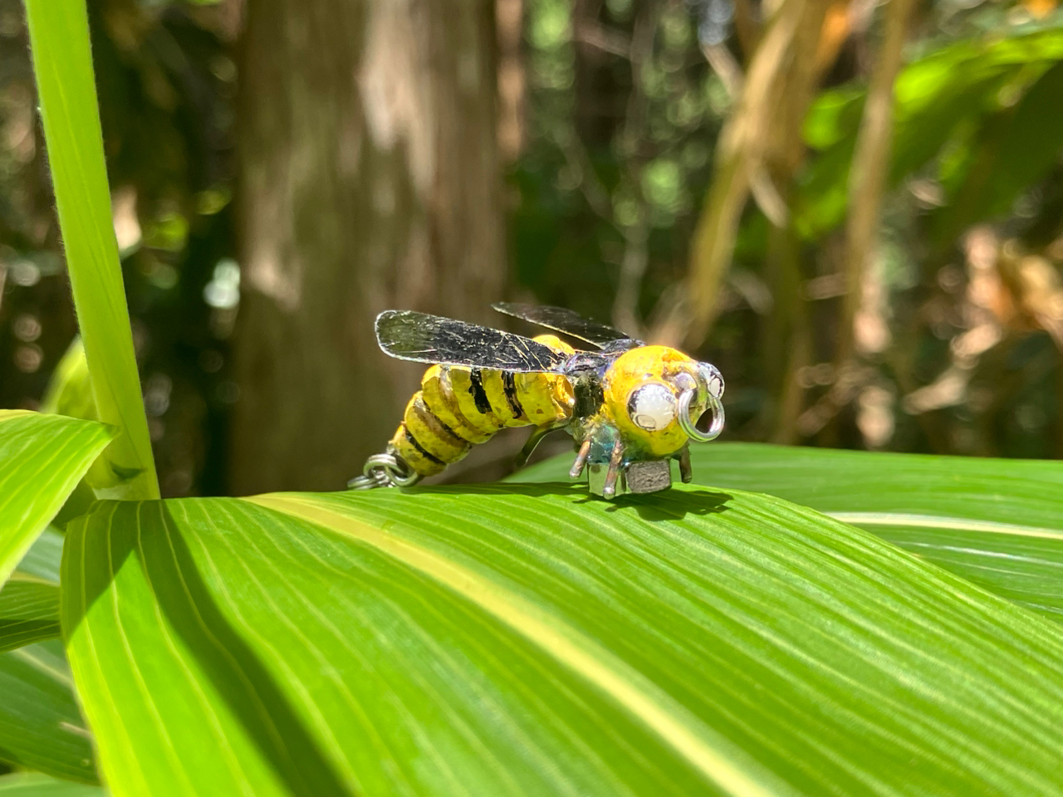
Question: Estimate the true distance between the bee wing pair at (489,341) and the bee figurine at (546,397). Use centimeters. Round it. Leave out the unit.
Answer: 1

Question: For this image, determine the depth of the bee wing pair at (489,341). Use centimeters. Round it. Leave out the unit.
Answer: 9

Question: what depth is the bee figurine at (546,397) at
Use centimeters. Round it. Leave out the unit.
Answer: 10

